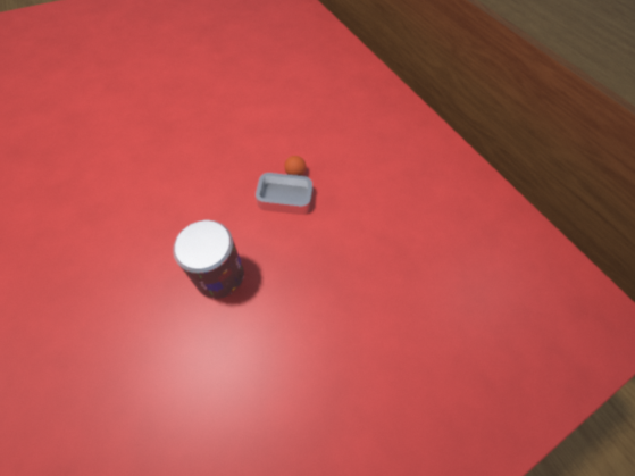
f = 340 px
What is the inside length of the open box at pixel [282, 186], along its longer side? roughly 79 millimetres
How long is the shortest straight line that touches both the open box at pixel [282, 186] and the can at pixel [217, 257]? roughly 95 millimetres
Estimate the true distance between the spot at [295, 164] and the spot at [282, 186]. roughly 48 millimetres
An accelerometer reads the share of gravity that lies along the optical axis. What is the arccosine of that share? roughly 28°
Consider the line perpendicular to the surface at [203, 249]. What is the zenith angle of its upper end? roughly 0°
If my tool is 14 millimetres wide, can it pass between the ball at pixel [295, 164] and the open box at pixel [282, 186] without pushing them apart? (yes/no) no
